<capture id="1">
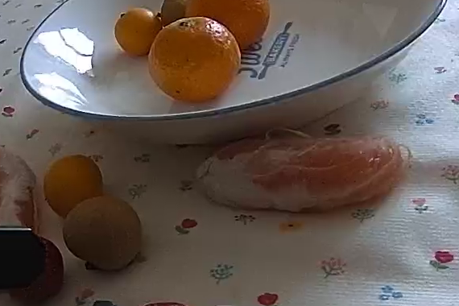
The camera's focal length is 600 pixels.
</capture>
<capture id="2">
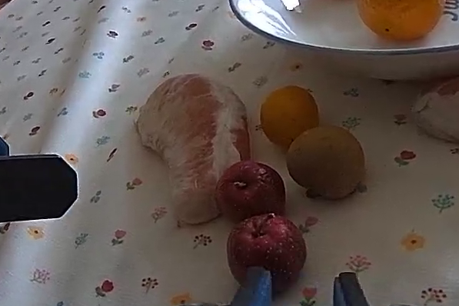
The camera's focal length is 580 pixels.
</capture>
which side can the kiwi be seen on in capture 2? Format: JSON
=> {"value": "right"}
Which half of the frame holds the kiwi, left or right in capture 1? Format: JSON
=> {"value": "left"}
